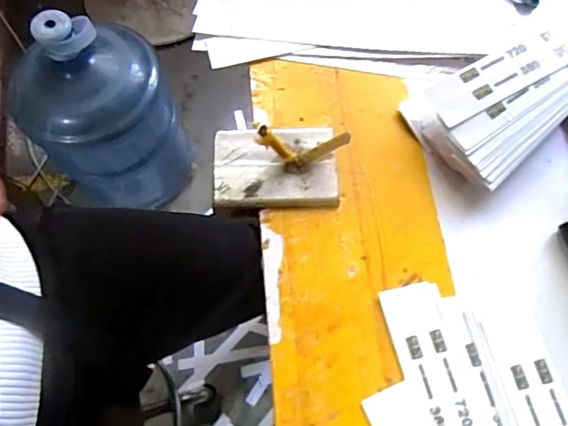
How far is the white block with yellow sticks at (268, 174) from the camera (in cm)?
30.9
